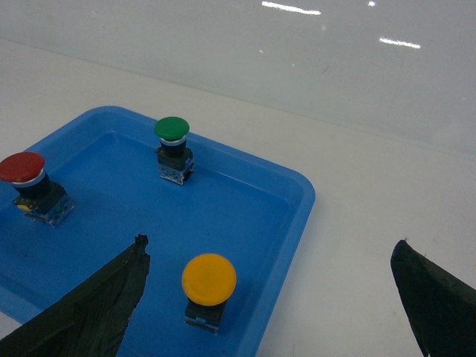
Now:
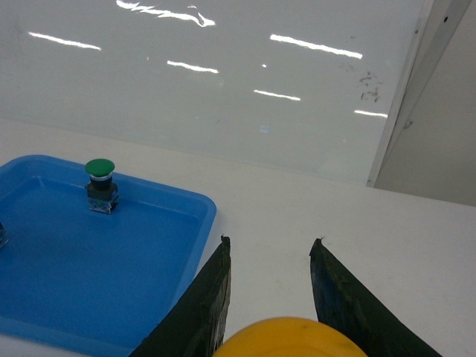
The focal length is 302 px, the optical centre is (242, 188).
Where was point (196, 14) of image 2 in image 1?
out of view
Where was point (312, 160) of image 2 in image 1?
[453, 131]
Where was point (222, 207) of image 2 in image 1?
[322, 190]
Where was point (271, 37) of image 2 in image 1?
out of view
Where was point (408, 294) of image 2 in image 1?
out of view
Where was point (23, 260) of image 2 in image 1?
[84, 234]
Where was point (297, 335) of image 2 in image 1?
moved
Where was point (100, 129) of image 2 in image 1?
[183, 77]
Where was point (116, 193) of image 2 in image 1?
[190, 160]
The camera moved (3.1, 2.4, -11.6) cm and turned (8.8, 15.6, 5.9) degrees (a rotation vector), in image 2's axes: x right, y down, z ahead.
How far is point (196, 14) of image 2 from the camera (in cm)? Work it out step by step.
In image 1: out of view, so can't triangulate
Estimated depth ≈ 56.6 cm
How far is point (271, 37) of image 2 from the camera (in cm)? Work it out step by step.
In image 1: out of view, so can't triangulate
Estimated depth ≈ 58.0 cm
